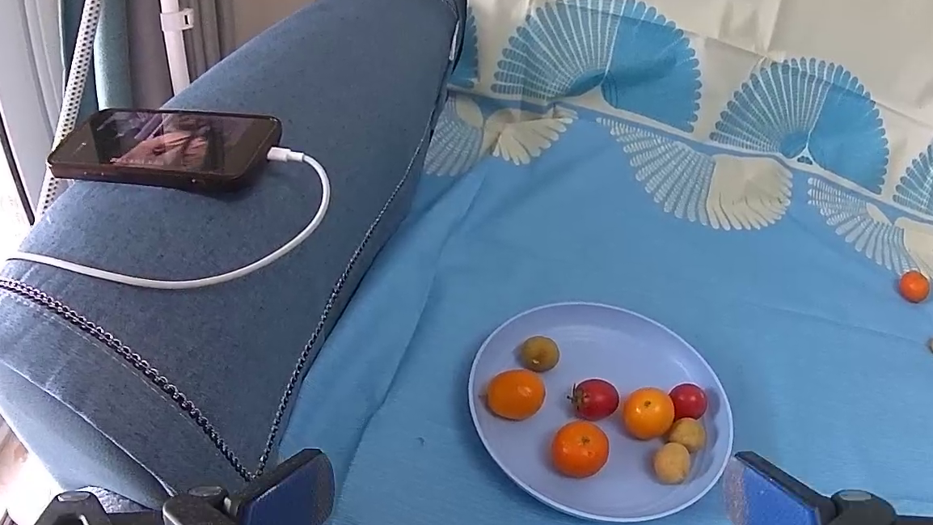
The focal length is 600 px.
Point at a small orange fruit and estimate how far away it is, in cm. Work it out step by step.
Pixel: (651, 411)
Edges: (622, 417), (673, 409)
Size in pixels = √((673 − 622)² + (417 − 409)²) = 52 px
Physical size ≈ 3.7 cm
Distance from the camera = focal length × physical size / size in pixels = 600 × 3.7 / 52 = 42.7 cm
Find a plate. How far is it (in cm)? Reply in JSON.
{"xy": [614, 345], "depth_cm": 48.0}
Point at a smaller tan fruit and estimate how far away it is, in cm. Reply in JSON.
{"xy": [673, 458], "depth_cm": 39.4}
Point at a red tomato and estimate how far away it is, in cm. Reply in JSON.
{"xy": [691, 400], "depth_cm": 42.9}
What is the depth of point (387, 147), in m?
0.504
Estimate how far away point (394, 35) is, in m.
0.567
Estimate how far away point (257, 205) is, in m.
0.328
